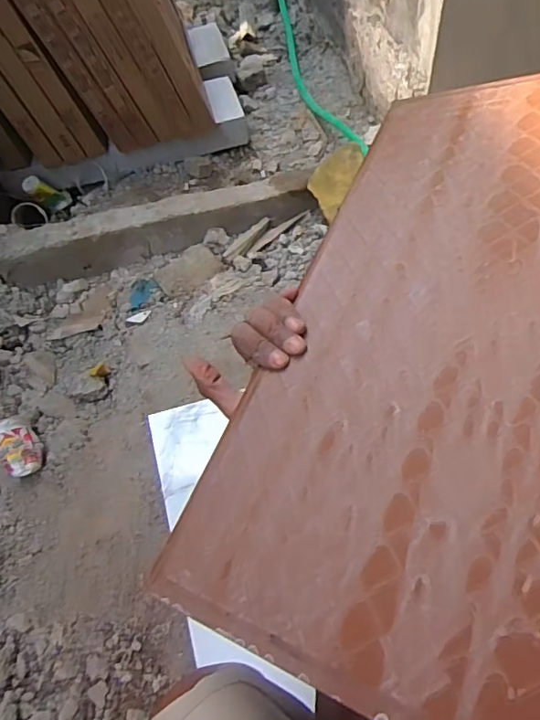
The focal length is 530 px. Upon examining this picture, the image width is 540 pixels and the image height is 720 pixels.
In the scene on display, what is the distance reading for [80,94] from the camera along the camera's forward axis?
1106mm

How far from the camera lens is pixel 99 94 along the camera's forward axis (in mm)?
1104

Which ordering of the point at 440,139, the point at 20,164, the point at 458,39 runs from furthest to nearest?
the point at 20,164 → the point at 458,39 → the point at 440,139

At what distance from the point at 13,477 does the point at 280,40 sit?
1.408m

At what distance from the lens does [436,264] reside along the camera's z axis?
0.386 meters

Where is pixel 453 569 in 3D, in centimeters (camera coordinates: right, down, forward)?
(9.2, 10.5, 26.4)

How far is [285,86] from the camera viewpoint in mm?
1461

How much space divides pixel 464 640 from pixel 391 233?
293 millimetres

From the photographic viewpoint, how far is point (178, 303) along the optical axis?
1038 mm

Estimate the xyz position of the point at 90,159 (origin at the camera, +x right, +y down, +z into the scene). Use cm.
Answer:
(-40.7, -45.6, 122.1)

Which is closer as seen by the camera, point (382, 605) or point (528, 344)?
point (382, 605)

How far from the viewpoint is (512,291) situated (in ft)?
1.127

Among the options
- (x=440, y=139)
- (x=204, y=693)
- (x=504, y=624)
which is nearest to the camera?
(x=504, y=624)

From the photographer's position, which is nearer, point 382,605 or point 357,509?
point 382,605

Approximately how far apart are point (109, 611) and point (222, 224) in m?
0.740

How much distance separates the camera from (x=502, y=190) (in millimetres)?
397

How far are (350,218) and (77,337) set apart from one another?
0.711 meters

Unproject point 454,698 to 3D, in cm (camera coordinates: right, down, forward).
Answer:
(8.2, 15.0, 23.4)

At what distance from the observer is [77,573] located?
2.553 feet

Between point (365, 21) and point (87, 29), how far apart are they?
0.590 meters

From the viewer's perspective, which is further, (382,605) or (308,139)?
(308,139)

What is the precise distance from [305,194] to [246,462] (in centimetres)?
87.6

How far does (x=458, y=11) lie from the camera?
86.2cm
